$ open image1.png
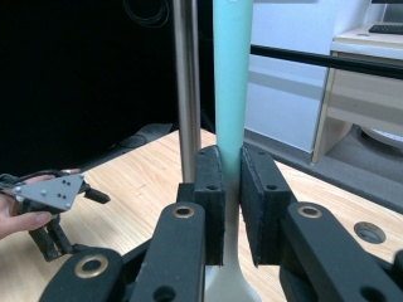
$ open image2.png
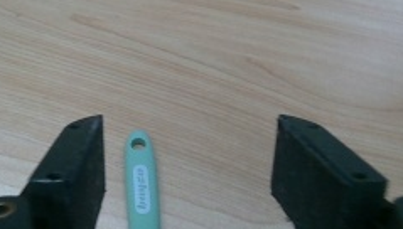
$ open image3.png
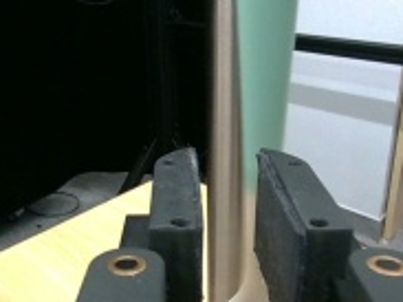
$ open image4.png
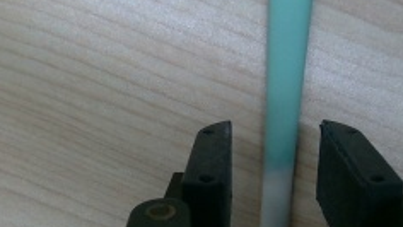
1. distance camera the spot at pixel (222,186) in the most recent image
Around 0.07 metres.
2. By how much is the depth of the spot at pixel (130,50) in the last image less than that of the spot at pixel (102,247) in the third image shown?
0.48 metres.
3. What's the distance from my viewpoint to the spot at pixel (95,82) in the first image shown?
Around 1.56 metres.
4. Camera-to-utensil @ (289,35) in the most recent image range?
Around 0.11 metres.
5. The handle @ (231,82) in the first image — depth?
Around 0.09 metres.
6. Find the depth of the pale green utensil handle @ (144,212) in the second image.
Around 0.16 metres.
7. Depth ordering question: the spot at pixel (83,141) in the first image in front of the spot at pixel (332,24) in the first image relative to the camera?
Nope.
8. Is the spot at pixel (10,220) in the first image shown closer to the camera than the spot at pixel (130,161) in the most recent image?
Nope.
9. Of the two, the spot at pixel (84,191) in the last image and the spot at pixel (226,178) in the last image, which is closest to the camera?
The spot at pixel (226,178) in the last image.
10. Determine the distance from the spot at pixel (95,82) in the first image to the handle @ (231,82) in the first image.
Around 1.64 metres.
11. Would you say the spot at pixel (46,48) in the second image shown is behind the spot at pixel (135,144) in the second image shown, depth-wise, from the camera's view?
Yep.
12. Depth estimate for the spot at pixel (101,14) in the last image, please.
Around 0.13 metres.
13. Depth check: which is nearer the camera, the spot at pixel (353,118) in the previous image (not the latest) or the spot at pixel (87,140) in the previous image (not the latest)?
The spot at pixel (353,118) in the previous image (not the latest).
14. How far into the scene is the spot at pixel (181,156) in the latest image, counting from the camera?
Around 0.12 metres.
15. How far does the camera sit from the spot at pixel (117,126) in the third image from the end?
Around 0.19 metres.
